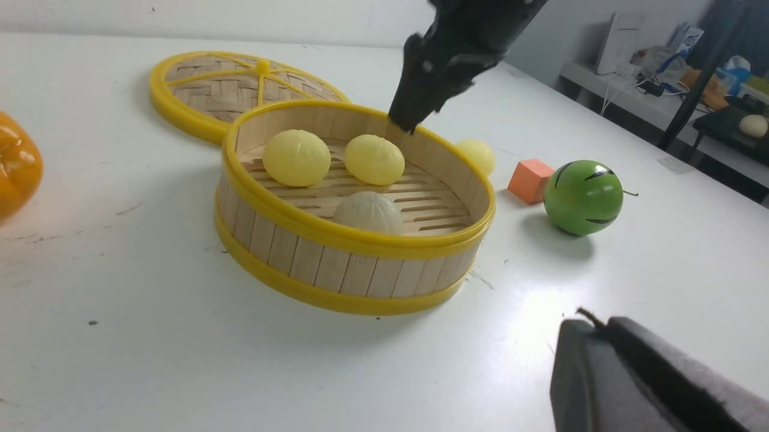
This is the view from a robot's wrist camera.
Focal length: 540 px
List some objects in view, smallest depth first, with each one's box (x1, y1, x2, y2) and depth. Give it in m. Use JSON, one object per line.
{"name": "orange bell pepper", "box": [0, 111, 43, 223], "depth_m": 0.344}
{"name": "yellow bamboo steamer basket", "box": [216, 100, 495, 315], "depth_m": 0.362}
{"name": "green toy watermelon", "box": [544, 160, 624, 236], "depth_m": 0.527}
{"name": "woven steamer lid", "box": [150, 52, 349, 145], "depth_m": 0.549}
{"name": "orange block", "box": [508, 159, 554, 205], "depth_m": 0.597}

